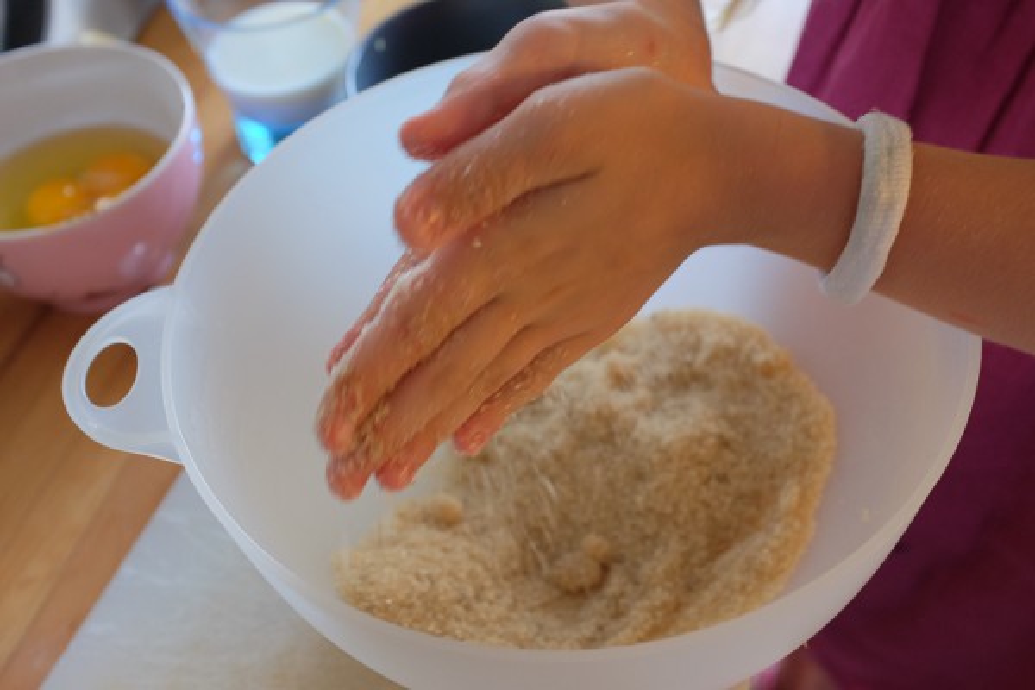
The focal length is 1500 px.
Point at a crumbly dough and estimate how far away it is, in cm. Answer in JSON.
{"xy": [614, 497], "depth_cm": 56.3}
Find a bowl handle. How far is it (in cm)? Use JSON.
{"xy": [145, 388], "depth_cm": 50.7}
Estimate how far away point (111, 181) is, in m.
0.64
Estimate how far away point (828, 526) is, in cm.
52.8
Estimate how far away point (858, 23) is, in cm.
60.7
